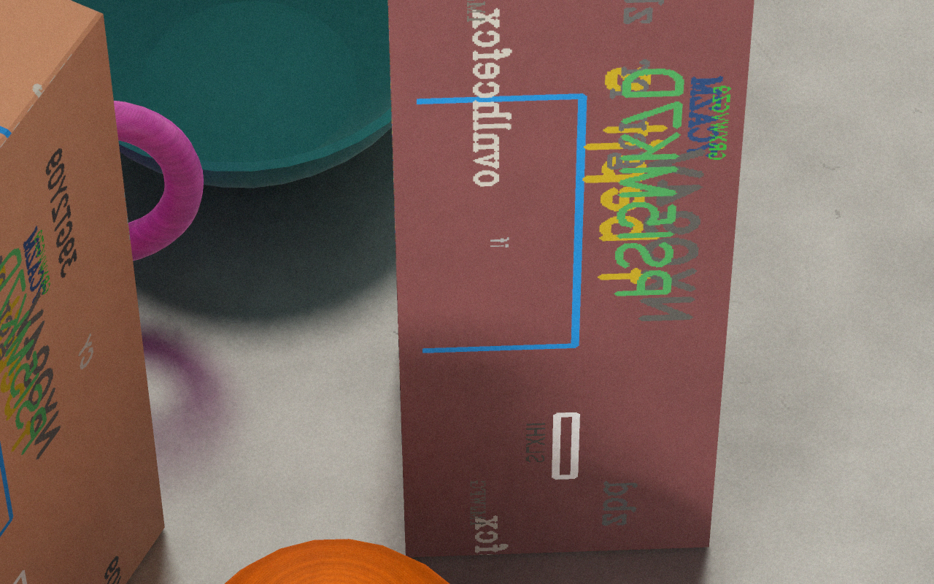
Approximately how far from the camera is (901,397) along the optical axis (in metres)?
1.034

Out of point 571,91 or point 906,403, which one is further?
point 906,403

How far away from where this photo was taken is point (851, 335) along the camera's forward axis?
1.046 m

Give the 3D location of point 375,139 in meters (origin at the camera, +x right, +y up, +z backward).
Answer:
(-0.024, 0.040, -1.048)

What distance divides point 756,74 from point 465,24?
0.895 feet

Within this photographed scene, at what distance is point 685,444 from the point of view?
0.968 meters

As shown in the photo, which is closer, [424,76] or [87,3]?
[424,76]

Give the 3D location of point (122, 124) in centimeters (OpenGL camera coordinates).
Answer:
(-8.6, 4.2, -99.1)

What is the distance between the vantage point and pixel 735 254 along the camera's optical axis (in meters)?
1.062

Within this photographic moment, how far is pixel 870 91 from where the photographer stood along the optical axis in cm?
109.5

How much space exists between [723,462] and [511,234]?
14.8cm

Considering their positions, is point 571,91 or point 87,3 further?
point 87,3

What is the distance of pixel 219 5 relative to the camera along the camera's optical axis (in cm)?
110.9

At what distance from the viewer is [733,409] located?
40.63 inches

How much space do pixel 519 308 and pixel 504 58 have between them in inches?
3.56

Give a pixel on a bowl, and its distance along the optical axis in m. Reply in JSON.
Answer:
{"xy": [255, 80], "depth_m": 1.093}

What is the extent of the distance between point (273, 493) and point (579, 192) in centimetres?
16.8

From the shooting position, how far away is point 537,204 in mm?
889
